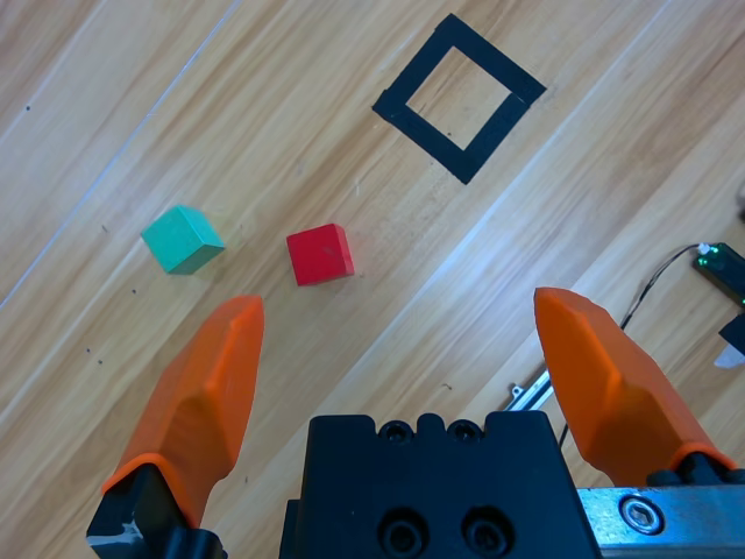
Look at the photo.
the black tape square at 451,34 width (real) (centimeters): 10.0
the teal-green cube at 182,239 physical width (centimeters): 5.1
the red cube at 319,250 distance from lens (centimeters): 34.7
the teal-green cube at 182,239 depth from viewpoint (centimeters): 35.7
